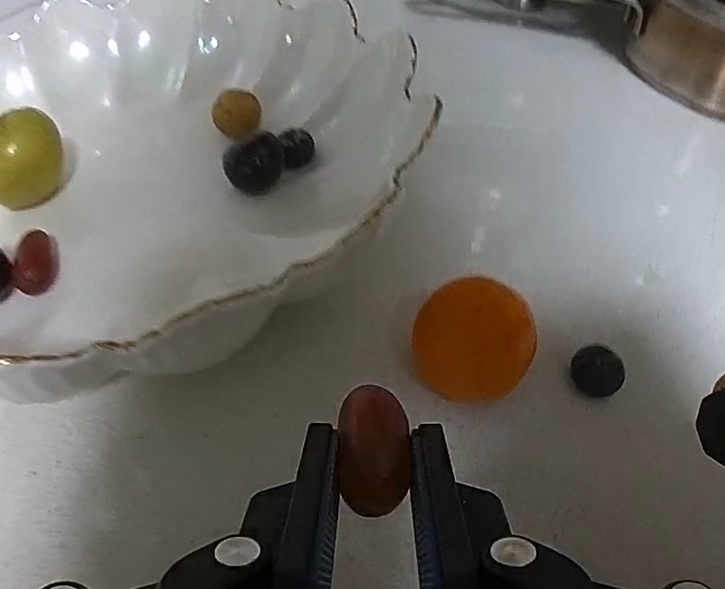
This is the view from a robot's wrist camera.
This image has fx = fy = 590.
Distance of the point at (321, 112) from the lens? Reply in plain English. In camera coordinates, the point at (321, 112) has a depth of 28.8 cm.
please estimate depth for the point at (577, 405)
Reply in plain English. The point at (577, 405) is at a depth of 21.4 cm.
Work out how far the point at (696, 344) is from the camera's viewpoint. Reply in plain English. The point at (696, 344) sits 23.9 cm from the camera.
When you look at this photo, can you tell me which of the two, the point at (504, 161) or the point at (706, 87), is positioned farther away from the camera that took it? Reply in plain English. Between the point at (706, 87) and the point at (504, 161), the one that lies farther from the camera is the point at (706, 87).
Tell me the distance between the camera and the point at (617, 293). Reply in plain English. The point at (617, 293) is at a depth of 25.6 cm.
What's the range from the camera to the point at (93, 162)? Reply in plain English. The camera sees the point at (93, 162) at a depth of 28.3 cm.
